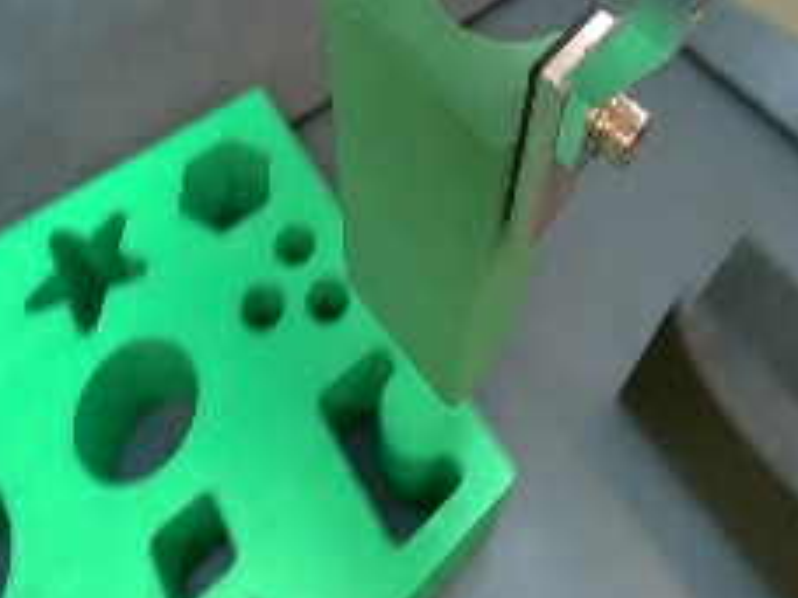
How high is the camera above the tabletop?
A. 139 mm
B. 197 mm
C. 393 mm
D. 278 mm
D.
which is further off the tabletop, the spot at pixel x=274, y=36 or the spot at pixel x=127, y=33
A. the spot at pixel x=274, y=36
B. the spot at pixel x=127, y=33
B.
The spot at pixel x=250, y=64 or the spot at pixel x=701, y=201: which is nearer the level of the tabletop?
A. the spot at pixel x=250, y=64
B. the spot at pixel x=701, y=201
B.
